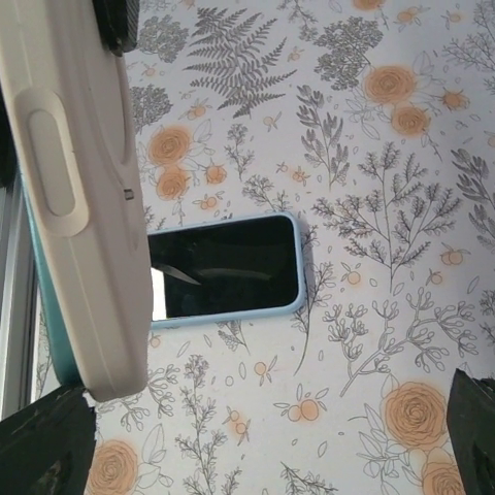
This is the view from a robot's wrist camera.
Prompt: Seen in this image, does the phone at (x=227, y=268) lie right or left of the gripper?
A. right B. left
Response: B

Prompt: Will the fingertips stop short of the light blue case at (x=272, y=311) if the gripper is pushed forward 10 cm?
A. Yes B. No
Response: A

